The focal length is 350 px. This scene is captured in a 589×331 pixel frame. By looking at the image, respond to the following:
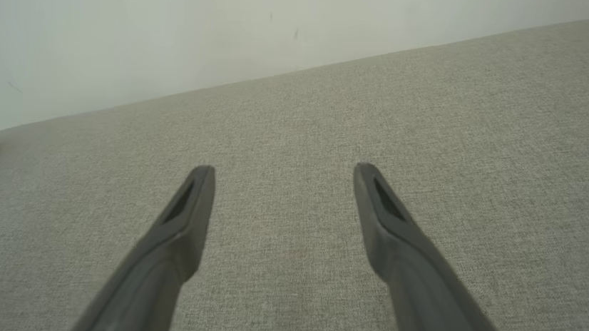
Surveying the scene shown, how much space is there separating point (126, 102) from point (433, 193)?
59.5 centimetres

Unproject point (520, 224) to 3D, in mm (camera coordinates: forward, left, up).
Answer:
(180, -118, -31)

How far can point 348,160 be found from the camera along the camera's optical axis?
24.8cm

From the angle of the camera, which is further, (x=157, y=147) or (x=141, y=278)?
(x=157, y=147)

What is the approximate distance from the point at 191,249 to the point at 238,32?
0.52 metres

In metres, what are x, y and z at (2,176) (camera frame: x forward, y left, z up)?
(0.359, 0.302, -0.011)

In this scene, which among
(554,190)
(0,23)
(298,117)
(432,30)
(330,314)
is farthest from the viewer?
(0,23)

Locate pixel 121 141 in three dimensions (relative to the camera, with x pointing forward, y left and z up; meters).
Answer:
(0.357, 0.175, 0.024)

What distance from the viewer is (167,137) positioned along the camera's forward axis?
1.117 feet

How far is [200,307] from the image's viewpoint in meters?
0.19

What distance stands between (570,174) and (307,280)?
162mm

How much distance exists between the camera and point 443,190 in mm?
208

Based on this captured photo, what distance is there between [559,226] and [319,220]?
12.6 cm

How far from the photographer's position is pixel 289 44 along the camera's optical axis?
0.55 metres

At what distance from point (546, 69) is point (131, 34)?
566 mm

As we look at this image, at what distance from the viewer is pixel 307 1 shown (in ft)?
1.68

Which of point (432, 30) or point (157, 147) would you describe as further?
point (432, 30)

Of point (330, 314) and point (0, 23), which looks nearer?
point (330, 314)

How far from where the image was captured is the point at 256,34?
0.55 meters

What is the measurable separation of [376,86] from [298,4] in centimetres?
26.0

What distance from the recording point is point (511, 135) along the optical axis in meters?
0.23

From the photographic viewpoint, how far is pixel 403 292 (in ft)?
0.23

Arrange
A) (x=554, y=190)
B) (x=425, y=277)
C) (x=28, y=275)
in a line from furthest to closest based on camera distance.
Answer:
(x=28, y=275) → (x=554, y=190) → (x=425, y=277)
